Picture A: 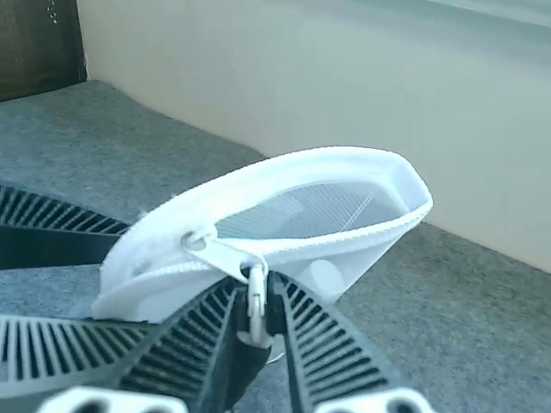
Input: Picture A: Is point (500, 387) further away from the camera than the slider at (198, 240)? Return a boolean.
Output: True
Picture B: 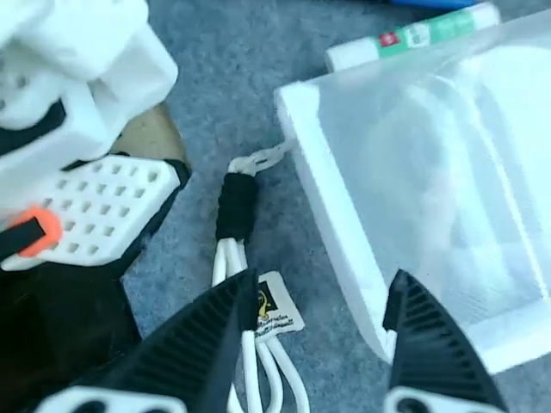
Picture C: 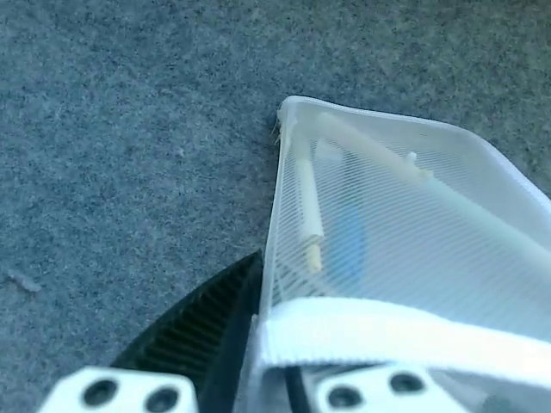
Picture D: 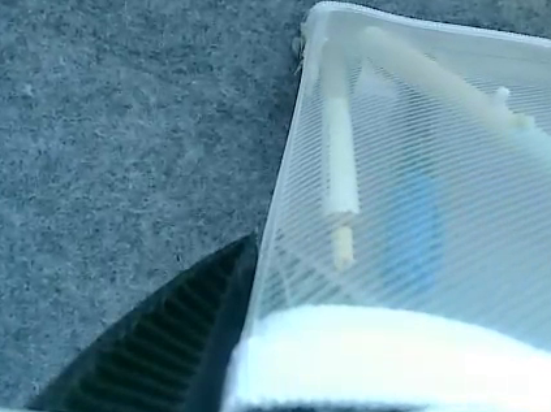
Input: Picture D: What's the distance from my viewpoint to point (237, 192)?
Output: About 259 millimetres.
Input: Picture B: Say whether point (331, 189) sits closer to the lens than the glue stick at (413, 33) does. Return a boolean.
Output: True
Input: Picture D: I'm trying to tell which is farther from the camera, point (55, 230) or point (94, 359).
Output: Point (55, 230) is deeper.
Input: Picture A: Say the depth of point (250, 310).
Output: I'd say 117 millimetres.
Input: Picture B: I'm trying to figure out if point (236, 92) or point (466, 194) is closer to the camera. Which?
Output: Point (466, 194), by the look of it.
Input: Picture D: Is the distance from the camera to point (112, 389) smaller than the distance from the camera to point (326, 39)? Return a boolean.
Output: True
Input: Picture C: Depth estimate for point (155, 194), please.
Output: Somewhere near 255 millimetres.
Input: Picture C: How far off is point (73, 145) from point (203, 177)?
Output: About 86 millimetres.
